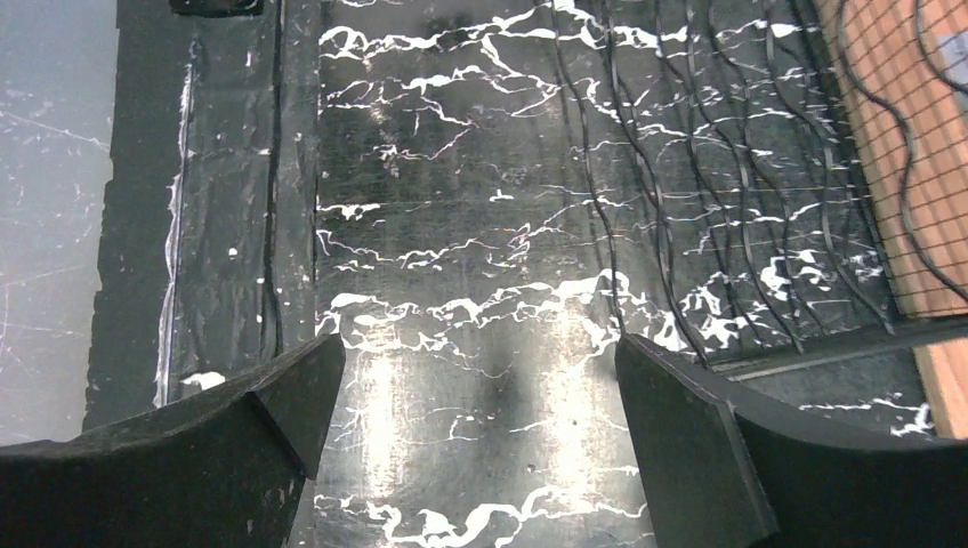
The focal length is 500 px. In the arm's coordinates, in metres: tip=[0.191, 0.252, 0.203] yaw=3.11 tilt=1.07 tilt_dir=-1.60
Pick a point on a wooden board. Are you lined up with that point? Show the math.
Wooden board: pixel (892, 69)
Where the gripper would land, going straight down: (480, 361)
Gap right in the image ≈ 0.272 m
Gap up in the image ≈ 0.185 m
Image right, in the arm's axes = (cos(yaw), sin(yaw)) = (cos(3.11), sin(3.11)) = (-1.000, 0.032)
Image up, in the arm's axes = (-sin(yaw), cos(yaw)) = (-0.032, -1.000)
Move = gap right × image right + gap up × image up = 0.272 × (-1.000, 0.032) + 0.185 × (-0.032, -1.000) = (-0.278, -0.176) m
Goal = tip + move = (0.191, 0.252) + (-0.278, -0.176) = (-0.087, 0.076) m
Length of the move = √((-0.278)² + (-0.176)²) = 0.329 m
Lined up (within 0.02 m)? 0.329 ≥ 0.02, so no
